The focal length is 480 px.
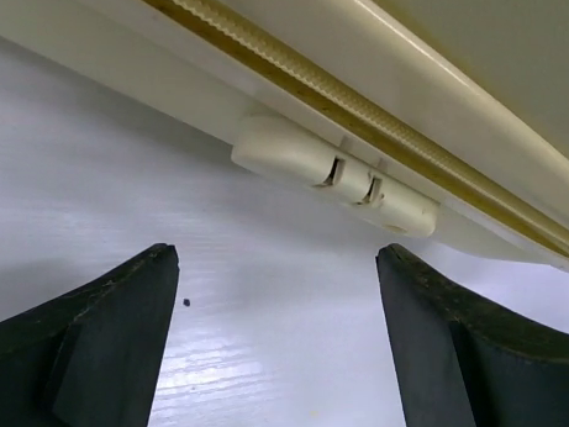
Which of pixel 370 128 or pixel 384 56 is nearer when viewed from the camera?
pixel 384 56

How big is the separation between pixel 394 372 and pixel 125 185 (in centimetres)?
18.9

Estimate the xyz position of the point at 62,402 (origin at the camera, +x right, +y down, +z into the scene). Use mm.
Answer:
(-36, 31, 79)

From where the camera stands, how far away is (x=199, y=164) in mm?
212

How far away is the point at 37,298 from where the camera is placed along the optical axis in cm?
17.2

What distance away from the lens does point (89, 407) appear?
0.09m

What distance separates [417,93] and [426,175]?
0.155 feet

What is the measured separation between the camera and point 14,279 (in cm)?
16.8

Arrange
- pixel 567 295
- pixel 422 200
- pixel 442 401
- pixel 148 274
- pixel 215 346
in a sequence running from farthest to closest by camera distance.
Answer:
pixel 567 295 → pixel 215 346 → pixel 422 200 → pixel 148 274 → pixel 442 401

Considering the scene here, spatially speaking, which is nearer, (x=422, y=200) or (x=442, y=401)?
(x=442, y=401)

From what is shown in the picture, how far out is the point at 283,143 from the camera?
0.14m

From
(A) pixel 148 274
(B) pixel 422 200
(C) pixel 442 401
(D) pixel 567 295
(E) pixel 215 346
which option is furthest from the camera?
(D) pixel 567 295

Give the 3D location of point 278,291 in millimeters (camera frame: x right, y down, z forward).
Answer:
(-3, 38, 236)

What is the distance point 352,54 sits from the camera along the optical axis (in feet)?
0.32

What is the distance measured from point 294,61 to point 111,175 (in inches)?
4.42

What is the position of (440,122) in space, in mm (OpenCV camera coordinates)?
(37, -22, 115)

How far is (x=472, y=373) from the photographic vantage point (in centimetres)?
7.4

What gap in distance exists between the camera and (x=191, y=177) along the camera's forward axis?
0.21m

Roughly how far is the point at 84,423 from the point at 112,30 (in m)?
0.09

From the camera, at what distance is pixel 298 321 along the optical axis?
0.797ft

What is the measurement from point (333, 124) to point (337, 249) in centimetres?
14.0

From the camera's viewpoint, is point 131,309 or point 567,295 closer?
point 131,309
